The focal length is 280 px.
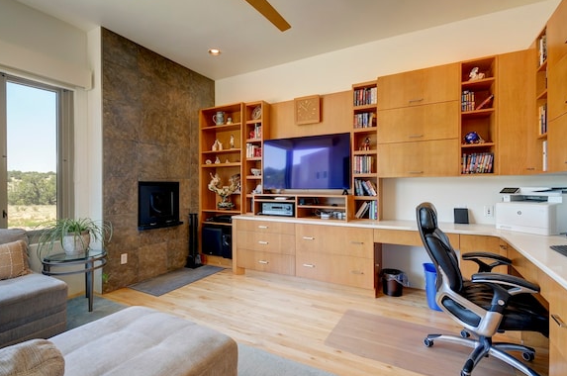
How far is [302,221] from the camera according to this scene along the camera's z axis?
10.9 feet

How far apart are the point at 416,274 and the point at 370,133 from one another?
5.61ft

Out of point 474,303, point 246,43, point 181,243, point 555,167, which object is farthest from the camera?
point 181,243

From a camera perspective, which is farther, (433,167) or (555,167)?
(433,167)

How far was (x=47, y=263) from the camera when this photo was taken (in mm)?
2380

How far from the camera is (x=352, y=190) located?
3.37 metres

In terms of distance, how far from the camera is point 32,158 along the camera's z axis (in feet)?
9.05

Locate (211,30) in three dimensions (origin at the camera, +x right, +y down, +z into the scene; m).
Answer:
(-0.81, -1.76, 3.05)

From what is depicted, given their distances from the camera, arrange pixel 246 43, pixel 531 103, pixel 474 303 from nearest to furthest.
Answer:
pixel 474 303, pixel 531 103, pixel 246 43

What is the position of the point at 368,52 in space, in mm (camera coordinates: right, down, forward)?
(1035, -1664, 3465)

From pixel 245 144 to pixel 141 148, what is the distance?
1402mm

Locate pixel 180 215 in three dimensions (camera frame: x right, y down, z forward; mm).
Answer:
(-1495, 390, 3963)

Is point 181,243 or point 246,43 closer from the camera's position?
point 246,43

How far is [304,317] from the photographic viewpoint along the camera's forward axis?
2.59m

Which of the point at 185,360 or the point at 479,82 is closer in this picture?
the point at 185,360

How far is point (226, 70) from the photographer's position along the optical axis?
4193 mm

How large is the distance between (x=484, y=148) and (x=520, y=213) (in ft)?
2.67

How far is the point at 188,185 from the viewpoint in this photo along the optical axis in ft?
13.5

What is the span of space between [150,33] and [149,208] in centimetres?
207

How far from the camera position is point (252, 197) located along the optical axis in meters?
3.93

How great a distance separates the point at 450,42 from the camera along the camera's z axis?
10.1 feet

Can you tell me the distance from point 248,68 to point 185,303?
3.28 metres

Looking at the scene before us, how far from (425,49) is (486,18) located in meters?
0.58
